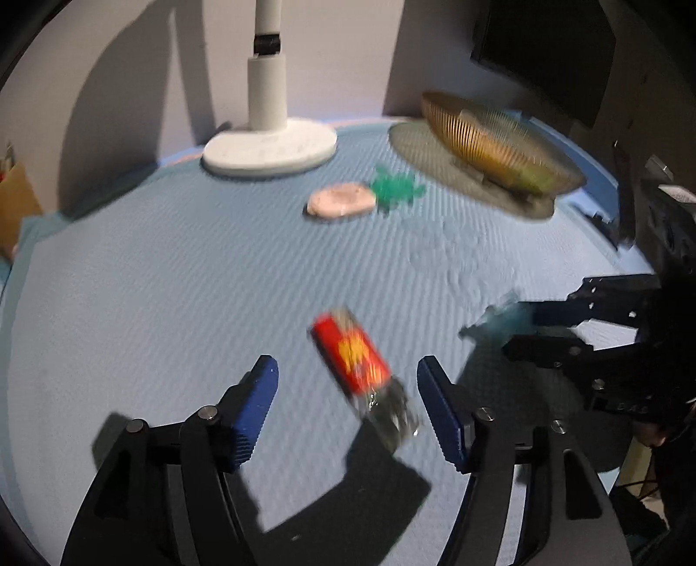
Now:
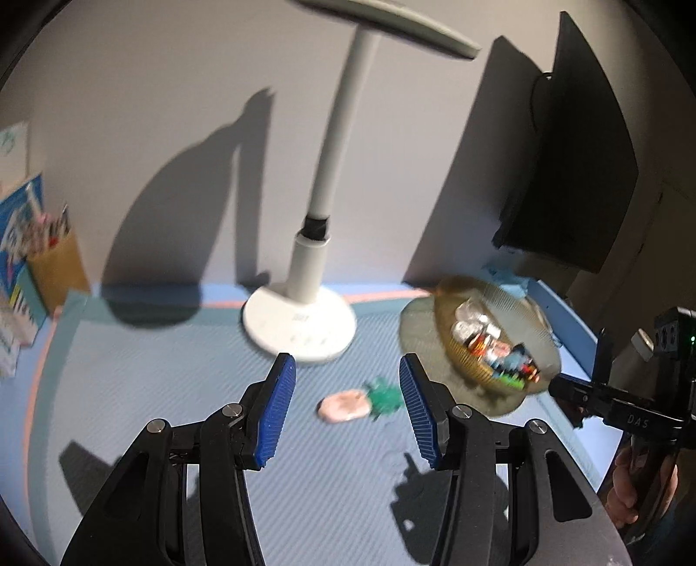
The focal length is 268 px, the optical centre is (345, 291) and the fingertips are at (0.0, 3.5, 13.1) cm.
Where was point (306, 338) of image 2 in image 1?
[277, 149]
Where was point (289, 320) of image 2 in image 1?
[256, 143]
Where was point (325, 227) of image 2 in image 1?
[278, 42]
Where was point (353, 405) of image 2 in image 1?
[353, 197]
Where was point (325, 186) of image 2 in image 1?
[269, 2]
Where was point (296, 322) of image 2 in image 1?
[264, 143]
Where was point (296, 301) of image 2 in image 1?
[263, 130]
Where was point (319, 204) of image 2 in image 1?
[266, 19]
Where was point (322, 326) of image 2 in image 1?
[295, 139]
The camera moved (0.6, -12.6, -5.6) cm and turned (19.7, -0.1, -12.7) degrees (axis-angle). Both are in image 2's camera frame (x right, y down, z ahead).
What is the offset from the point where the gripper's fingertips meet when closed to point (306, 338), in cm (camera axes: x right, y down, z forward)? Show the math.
Match in image 1: (277, 149)
Lens distortion: too large to triangulate
Depth ≈ 33.4 cm
Right of the camera ≈ -5.1 cm
Down from the camera ≈ 6.0 cm
Offset = (right, down, depth) - fingertips = (-5.1, 6.0, 33.4) - (0.0, 3.5, 13.1) = (-5.1, 2.5, 20.3) cm
Between the fingers? no
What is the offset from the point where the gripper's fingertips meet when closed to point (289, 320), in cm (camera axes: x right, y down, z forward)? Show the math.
Match in image 1: (256, 143)
Lens distortion: too large to triangulate
Depth ≈ 35.2 cm
Right of the camera ≈ -7.6 cm
Down from the camera ≈ 3.9 cm
Offset = (right, down, depth) - fingertips = (-7.6, 3.9, 35.2) - (0.0, 3.5, 13.1) = (-7.6, 0.4, 22.1) cm
Between the fingers? no
